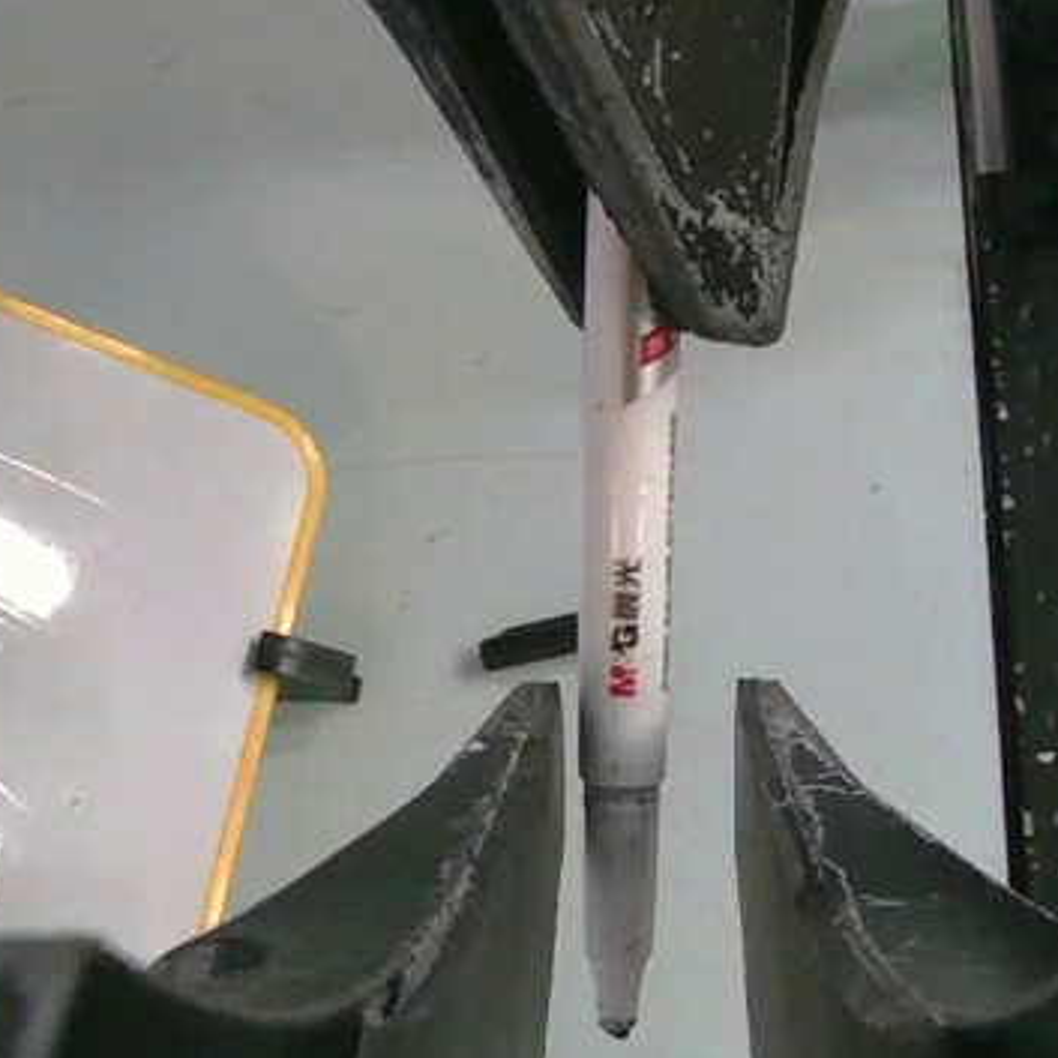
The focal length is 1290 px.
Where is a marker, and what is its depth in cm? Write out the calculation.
Pixel: (627, 346)
Opposite edges: (619, 1035), (633, 262)
Size in the image = √((633 − 619)² + (1035 − 262)²) = 773 px
Physical size ≈ 8.6 cm
Distance from the camera = focal length × physical size / size in the image = 1290 × 8.6 / 773 = 14.4 cm
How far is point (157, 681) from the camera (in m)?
0.382
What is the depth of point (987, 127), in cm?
47.7
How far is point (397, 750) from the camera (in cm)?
41.5
